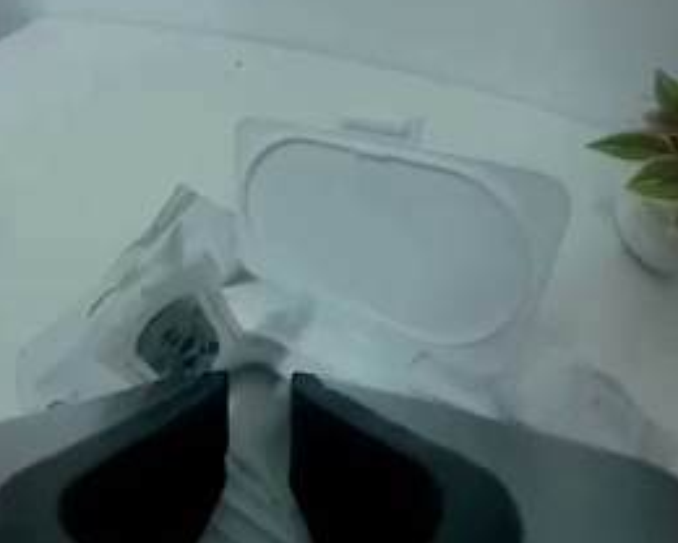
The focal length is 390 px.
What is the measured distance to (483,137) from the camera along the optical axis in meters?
0.233

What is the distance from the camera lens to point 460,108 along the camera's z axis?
0.248 metres

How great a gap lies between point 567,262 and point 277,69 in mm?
240

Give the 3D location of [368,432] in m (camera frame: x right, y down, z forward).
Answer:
(0.007, 0.034, 0.086)

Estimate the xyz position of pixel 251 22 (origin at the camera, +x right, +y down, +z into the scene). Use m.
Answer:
(-0.071, -0.214, 0.289)

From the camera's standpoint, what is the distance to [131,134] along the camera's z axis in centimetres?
23.9

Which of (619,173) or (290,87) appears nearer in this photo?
(619,173)

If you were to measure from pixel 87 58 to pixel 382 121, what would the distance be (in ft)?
1.031

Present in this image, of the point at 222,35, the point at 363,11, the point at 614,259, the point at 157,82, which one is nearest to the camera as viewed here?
the point at 614,259

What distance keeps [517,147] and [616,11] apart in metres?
0.099

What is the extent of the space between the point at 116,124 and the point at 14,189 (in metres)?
0.089

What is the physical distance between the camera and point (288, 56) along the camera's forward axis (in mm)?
288

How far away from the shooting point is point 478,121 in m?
0.241

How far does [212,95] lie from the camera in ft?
0.861

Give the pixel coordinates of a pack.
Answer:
[402,244]

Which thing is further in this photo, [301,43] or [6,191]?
[301,43]

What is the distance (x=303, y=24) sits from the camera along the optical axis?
0.272 meters

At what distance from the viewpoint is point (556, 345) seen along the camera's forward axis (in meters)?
0.163
